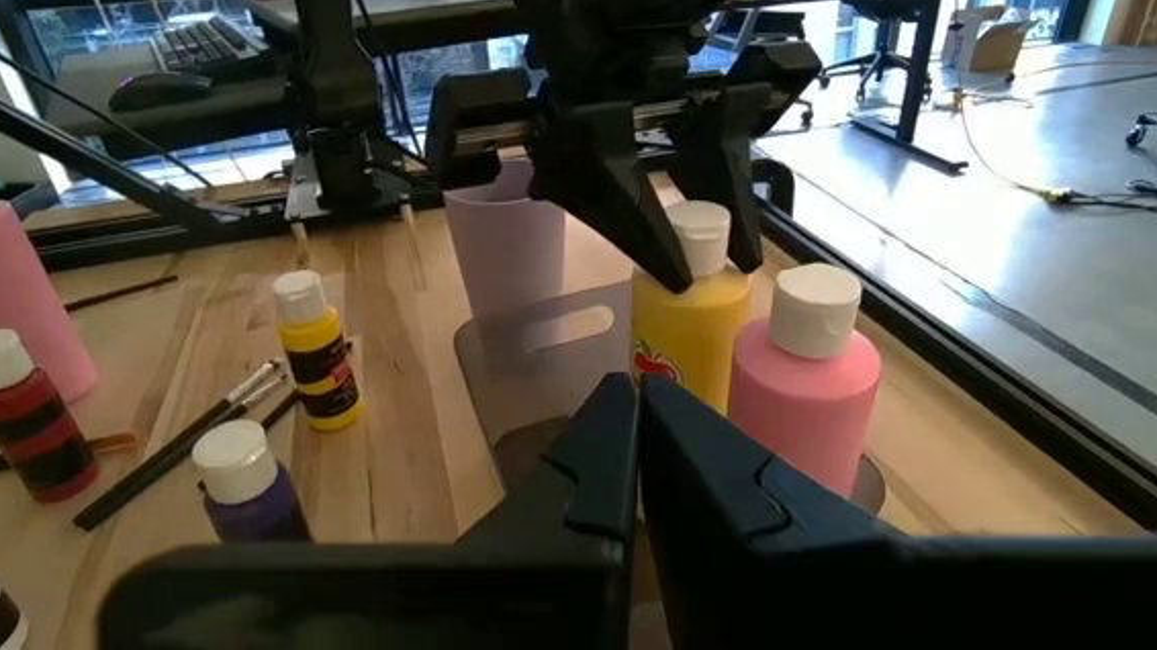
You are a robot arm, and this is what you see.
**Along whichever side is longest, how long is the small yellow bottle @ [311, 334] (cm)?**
About 10.1 cm.

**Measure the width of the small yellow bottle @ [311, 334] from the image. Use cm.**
About 3.3 cm.

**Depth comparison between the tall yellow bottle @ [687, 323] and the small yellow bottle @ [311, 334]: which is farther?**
The small yellow bottle.

